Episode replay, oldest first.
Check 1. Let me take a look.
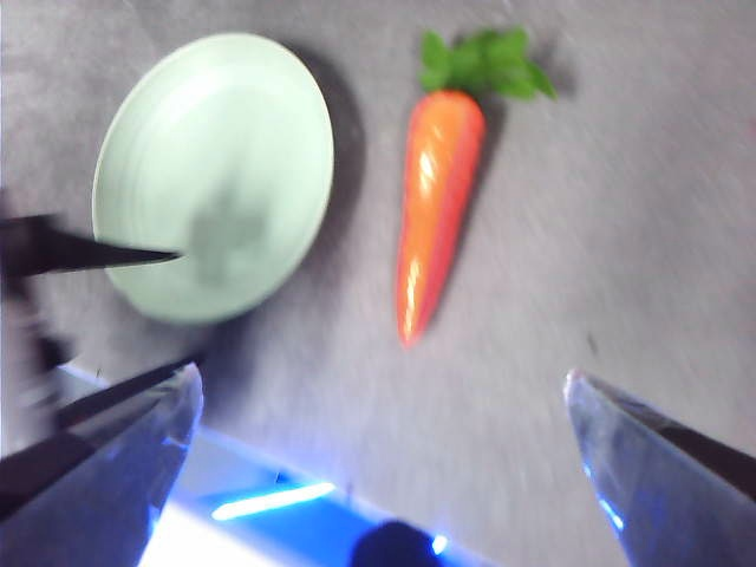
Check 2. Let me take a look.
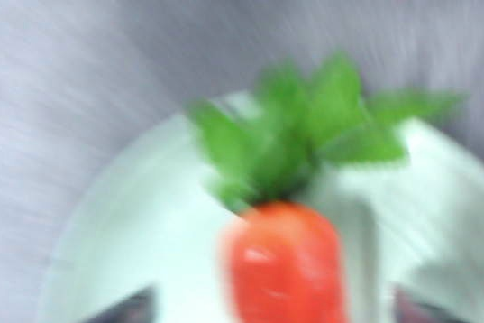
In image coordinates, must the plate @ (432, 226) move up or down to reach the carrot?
up

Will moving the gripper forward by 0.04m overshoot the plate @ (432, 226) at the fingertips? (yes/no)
Yes.

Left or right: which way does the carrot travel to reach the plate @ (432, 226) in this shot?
right

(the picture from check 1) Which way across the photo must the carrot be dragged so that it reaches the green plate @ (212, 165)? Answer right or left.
left

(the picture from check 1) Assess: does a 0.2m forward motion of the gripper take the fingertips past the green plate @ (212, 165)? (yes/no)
No.

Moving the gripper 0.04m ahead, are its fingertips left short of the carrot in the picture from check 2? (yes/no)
No.

